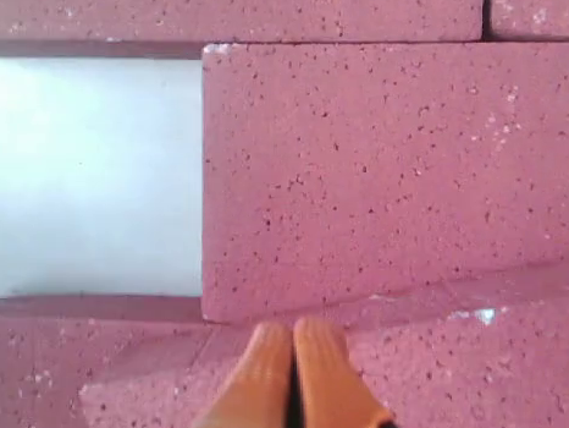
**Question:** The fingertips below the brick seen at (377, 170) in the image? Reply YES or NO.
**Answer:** YES.

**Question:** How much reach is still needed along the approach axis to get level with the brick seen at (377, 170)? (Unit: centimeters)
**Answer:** Approx. 13.2 cm.

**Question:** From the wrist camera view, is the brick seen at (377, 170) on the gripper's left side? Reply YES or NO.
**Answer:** NO.

